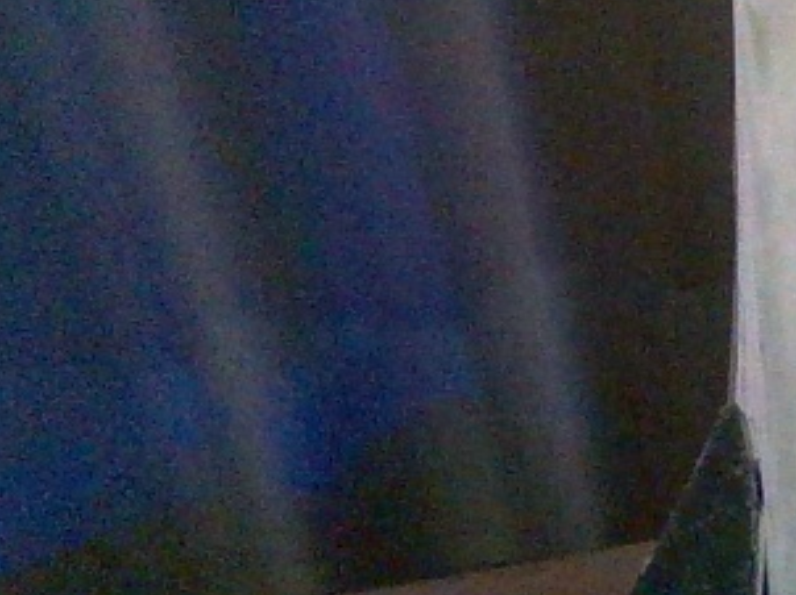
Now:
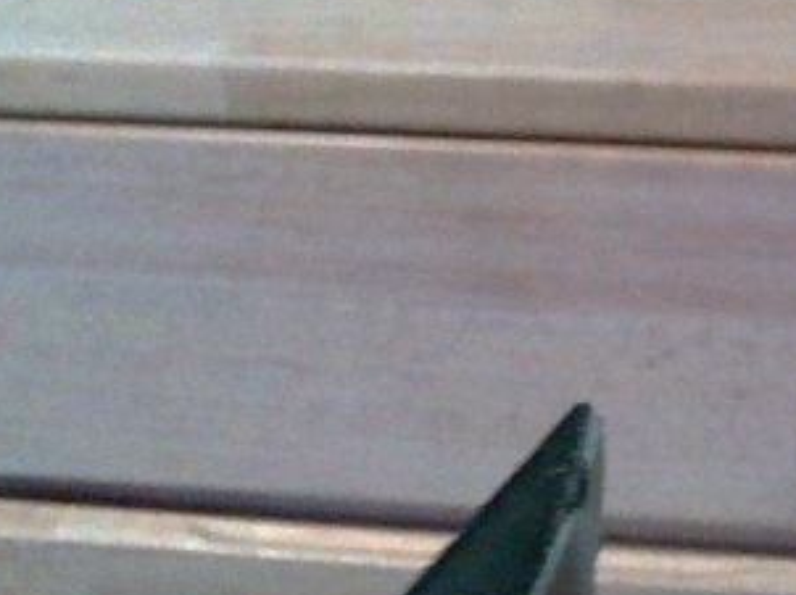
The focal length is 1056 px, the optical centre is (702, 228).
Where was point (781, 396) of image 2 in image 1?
out of view
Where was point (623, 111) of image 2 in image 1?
out of view
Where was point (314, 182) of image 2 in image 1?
out of view
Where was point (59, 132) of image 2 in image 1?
out of view
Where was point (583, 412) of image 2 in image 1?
on the gripper
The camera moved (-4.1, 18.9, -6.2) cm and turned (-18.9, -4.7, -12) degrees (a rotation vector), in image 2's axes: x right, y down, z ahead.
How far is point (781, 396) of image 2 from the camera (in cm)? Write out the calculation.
Match in image 1: out of view, so can't triangulate
Depth ≈ 29.3 cm
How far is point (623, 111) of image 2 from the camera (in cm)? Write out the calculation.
Match in image 1: out of view, so can't triangulate
Depth ≈ 25.3 cm
